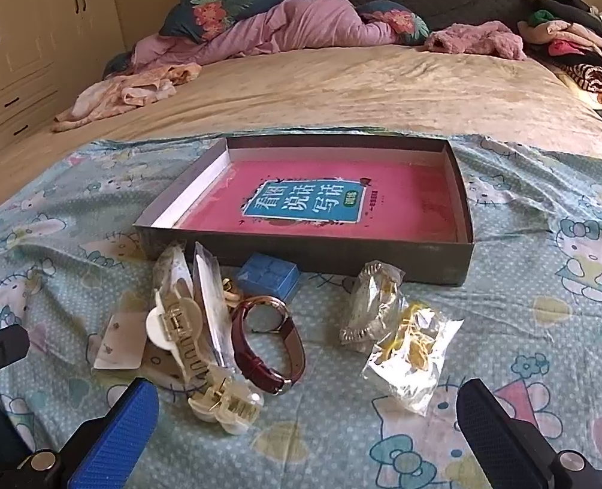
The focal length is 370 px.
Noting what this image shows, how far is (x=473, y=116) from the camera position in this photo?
62.5 cm

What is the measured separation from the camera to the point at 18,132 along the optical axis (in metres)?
1.753

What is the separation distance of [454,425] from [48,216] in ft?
1.915

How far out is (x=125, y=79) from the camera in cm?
108.6

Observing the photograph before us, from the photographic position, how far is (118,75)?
1290 millimetres

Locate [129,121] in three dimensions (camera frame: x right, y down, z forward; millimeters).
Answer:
(-438, -324, 840)

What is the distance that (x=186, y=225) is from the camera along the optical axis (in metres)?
0.388

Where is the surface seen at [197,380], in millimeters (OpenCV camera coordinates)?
(-73, 94, 237)

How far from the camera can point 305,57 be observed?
124.6 cm

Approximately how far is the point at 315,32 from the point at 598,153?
1.238 metres

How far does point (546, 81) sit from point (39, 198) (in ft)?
4.473

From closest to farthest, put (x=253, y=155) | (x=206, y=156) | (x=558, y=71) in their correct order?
(x=206, y=156) < (x=253, y=155) < (x=558, y=71)

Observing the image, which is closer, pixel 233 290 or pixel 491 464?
pixel 491 464

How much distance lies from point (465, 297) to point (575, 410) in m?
0.125

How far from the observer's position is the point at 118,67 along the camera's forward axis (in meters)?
1.312

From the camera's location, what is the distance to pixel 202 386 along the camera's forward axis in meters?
0.234

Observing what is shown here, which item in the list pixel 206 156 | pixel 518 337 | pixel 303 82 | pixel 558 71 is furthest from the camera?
pixel 558 71

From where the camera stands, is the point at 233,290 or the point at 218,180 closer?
the point at 233,290

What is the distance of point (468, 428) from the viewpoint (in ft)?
0.304

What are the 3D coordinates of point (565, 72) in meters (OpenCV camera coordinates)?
(1.124, -0.780, 1.159)

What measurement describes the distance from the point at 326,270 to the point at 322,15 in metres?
1.448

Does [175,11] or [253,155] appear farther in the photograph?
[175,11]

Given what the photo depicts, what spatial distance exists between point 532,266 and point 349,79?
74.2 centimetres
